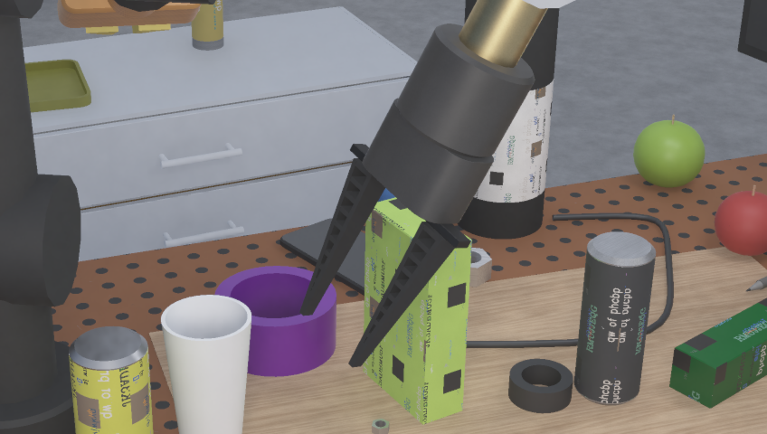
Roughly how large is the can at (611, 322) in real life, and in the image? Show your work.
Physical span ≈ 14.0 cm
Opposite edges: (602, 404), (623, 232)
Apparent span = √((623 - 602)² + (404 - 232)²) = 173 px
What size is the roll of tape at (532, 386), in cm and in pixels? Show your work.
Physical span ≈ 5.0 cm
Opposite edges: (508, 386), (572, 386)
Apparent span = 572 - 508 = 64 px
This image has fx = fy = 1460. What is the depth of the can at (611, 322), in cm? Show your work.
Depth = focal length · physical span / apparent span = 1460 · 14.0 / 173 = 118.2 cm
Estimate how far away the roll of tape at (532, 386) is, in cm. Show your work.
Depth = focal length · physical span / apparent span = 1460 · 5.0 / 64 = 114.1 cm
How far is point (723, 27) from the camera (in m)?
4.429
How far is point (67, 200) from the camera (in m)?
1.075
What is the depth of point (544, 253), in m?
1.402
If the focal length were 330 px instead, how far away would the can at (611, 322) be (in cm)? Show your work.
Depth = focal length · physical span / apparent span = 330 · 14.0 / 173 = 26.7 cm
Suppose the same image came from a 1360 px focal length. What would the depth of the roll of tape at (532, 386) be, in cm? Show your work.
Depth = focal length · physical span / apparent span = 1360 · 5.0 / 64 = 106.2 cm
